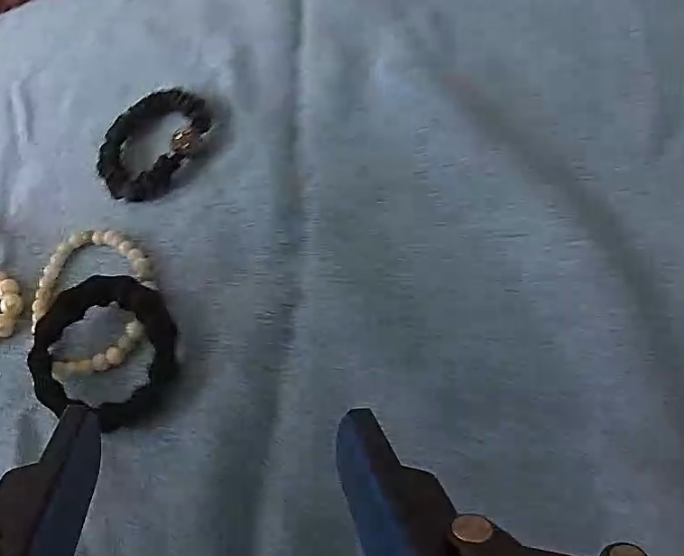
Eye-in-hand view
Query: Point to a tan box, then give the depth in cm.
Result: This photo doesn't show any tan box.
